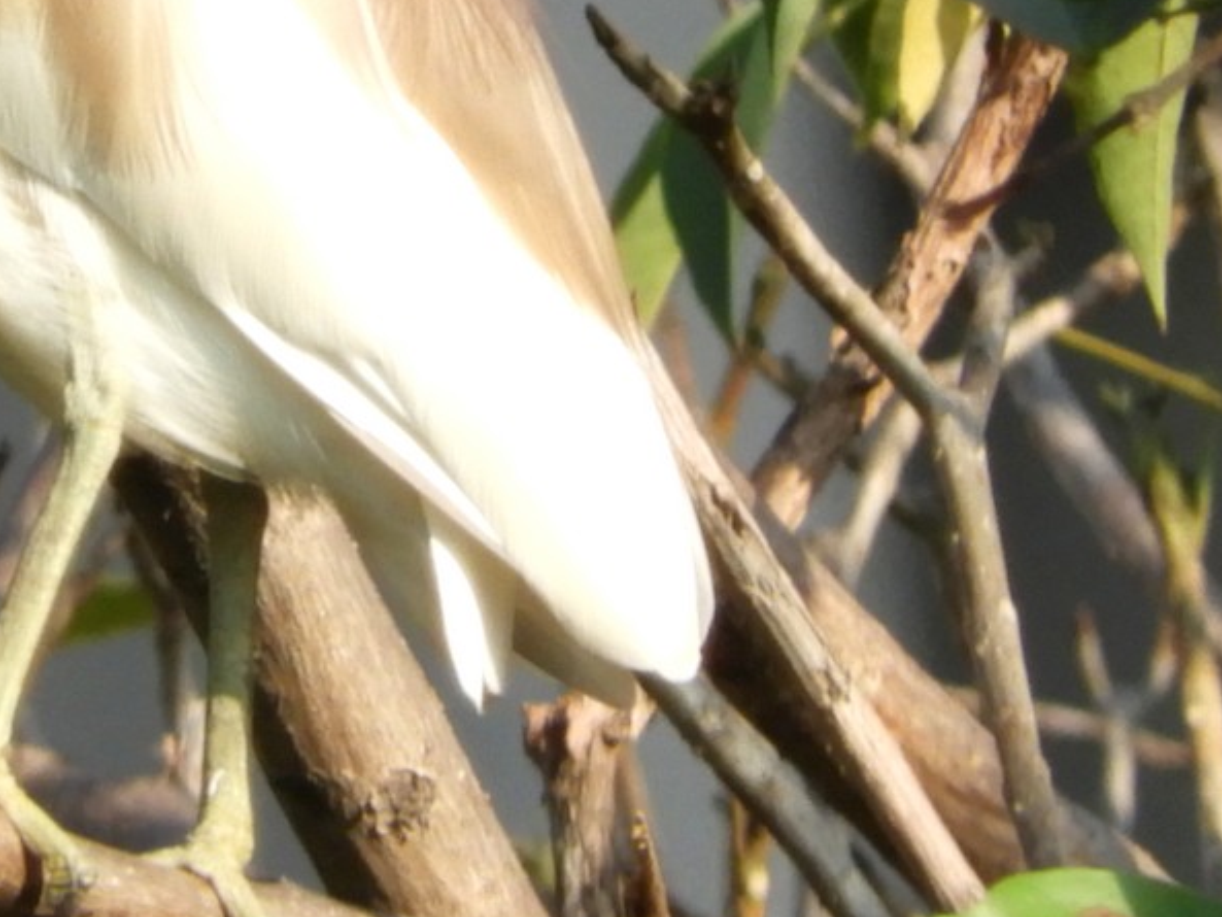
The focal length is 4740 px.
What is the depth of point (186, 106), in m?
0.70
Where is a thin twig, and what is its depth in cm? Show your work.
Position in the image: (936, 421)
Opposite edges: (588, 13), (1062, 858)
Span in the image = √((1062 - 588)² + (858 - 13)²) = 969 px
Actual span ≈ 13.3 cm
Depth = focal length × actual span / span in the image = 4740 × 13.3 / 969 = 65.1 cm
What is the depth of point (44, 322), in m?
0.69
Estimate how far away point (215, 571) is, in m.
0.73
